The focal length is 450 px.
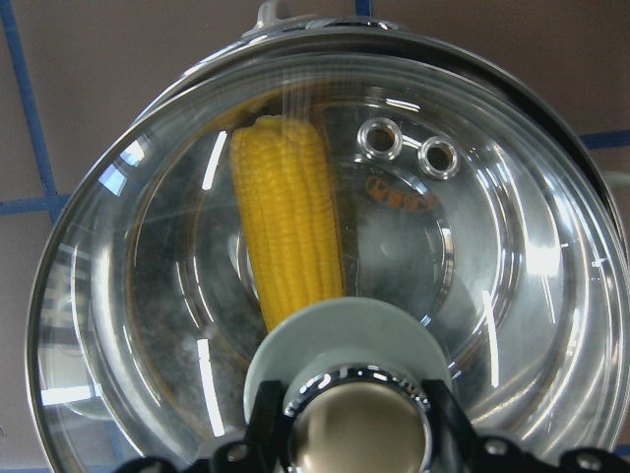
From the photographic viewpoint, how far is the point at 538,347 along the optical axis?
0.215 meters

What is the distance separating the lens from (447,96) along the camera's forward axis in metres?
0.177

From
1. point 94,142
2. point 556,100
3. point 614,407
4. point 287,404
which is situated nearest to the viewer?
point 287,404

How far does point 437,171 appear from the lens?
23.5 cm

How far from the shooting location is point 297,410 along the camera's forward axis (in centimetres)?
13.3

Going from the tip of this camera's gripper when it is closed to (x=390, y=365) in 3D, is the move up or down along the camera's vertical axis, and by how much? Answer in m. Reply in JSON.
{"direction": "up", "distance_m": 0.019}

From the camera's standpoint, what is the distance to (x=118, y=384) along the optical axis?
0.703ft

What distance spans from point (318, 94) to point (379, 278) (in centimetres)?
12.0

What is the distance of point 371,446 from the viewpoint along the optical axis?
0.129m

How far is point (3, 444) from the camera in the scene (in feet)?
1.292

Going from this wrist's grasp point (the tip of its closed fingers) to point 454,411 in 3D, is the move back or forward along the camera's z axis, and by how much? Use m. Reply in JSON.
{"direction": "back", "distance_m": 0.029}

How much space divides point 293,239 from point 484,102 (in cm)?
11.1

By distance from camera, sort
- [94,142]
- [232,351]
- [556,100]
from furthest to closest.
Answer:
[94,142]
[556,100]
[232,351]

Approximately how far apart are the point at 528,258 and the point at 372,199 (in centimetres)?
8.5

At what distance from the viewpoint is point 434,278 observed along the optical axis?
0.866 feet

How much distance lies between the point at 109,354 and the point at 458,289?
0.184 meters

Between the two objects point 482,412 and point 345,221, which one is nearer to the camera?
point 482,412

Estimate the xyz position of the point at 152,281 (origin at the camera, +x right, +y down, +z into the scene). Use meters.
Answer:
(-0.085, 0.024, 0.230)

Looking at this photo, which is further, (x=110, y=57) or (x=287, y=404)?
(x=110, y=57)

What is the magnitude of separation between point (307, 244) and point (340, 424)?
11.6 centimetres

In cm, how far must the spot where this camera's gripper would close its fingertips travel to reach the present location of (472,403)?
10.6

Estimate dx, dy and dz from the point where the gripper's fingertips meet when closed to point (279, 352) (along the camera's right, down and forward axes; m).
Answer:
(-0.025, -0.020, -0.004)

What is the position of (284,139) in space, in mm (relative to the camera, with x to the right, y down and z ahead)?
(-17, -45, 217)

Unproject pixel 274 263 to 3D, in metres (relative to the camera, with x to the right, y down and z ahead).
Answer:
(-0.024, 0.016, 0.239)

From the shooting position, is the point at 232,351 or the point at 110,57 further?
the point at 110,57

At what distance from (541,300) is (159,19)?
28.4 cm

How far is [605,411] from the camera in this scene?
18.7cm
